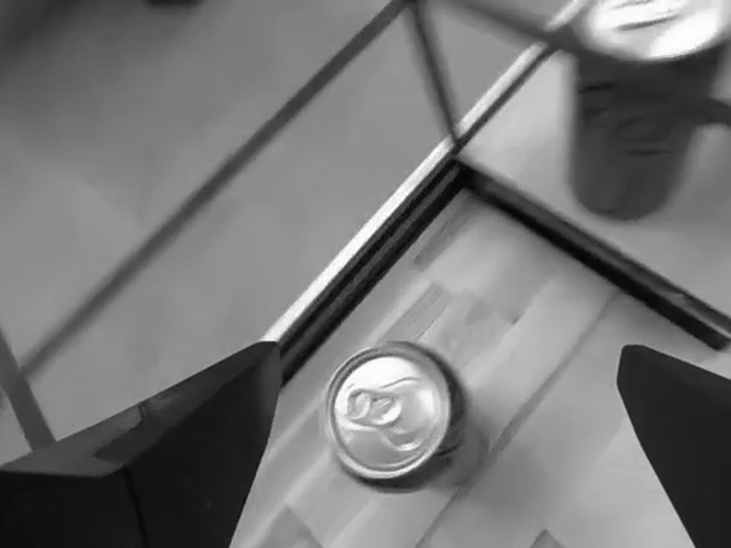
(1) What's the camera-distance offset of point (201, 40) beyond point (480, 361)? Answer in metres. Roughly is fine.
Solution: 1.7 meters
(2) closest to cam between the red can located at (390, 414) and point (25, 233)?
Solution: the red can located at (390, 414)
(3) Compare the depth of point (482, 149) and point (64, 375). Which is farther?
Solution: point (64, 375)
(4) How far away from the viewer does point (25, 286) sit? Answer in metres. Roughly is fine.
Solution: 1.8 meters
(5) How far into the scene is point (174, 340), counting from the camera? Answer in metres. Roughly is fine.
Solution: 1.5 meters
